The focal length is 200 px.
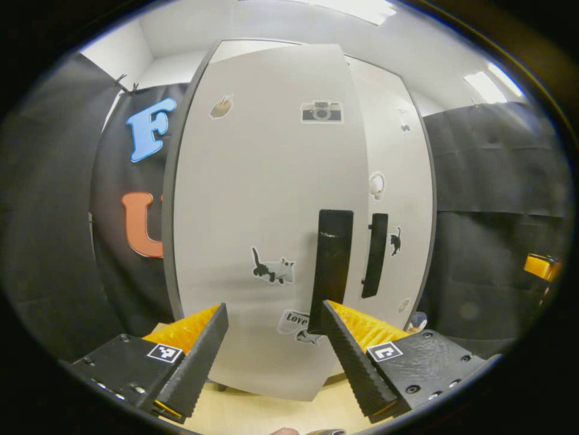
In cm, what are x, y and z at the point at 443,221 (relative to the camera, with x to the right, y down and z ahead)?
(54.4, 1.3, 51.9)

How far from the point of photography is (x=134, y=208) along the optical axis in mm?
645

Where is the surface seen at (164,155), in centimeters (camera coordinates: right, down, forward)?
(-55.4, -32.1, 69.4)

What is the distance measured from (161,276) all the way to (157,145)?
68.1cm

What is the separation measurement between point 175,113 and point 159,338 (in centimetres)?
101.1

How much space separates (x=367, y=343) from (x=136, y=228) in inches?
36.09

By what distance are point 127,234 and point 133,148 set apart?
454mm

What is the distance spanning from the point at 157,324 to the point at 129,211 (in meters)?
0.66

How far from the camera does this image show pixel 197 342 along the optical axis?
75mm

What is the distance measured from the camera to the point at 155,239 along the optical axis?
0.69m

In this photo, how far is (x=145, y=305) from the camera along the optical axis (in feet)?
2.13

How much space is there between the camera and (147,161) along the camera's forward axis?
2.169 feet

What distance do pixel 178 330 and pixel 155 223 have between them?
0.80 m

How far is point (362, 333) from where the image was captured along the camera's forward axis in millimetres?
89

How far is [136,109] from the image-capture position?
58.9cm

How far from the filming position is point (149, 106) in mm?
620

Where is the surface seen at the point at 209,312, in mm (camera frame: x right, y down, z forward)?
(-61, 83, 124)

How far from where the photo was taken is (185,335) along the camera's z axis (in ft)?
0.27
